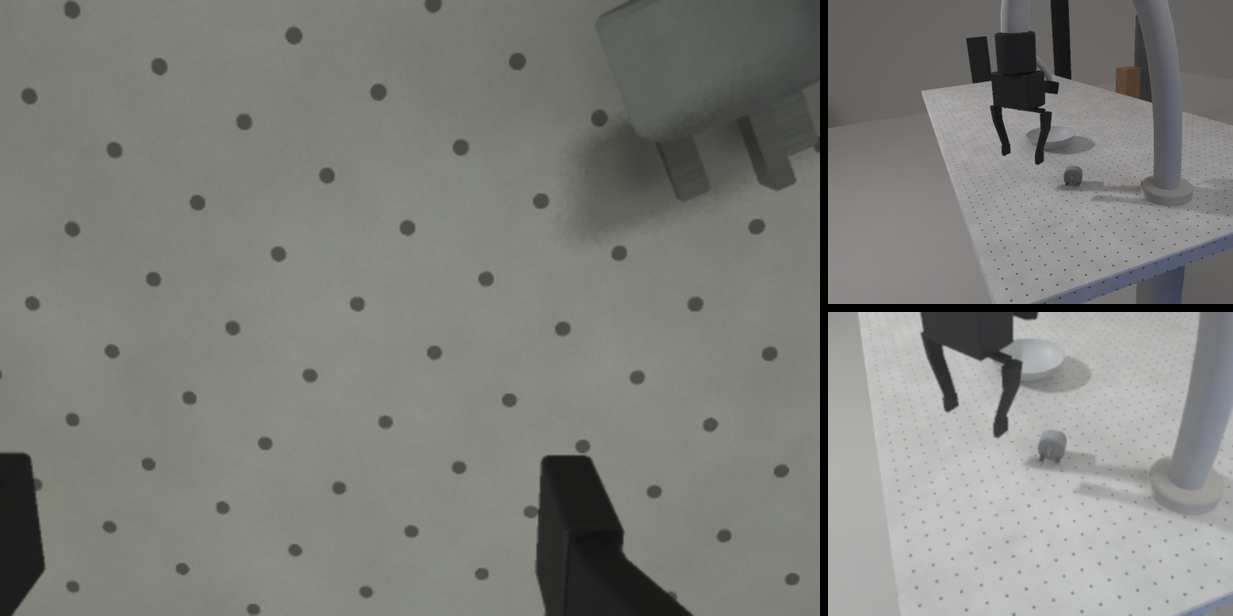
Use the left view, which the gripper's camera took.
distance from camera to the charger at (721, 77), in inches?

Approx. 5.6 in

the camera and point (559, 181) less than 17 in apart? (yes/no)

Yes

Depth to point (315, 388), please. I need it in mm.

Approx. 198 mm

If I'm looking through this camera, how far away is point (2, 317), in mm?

Approx. 196 mm

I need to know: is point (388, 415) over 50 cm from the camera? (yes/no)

No

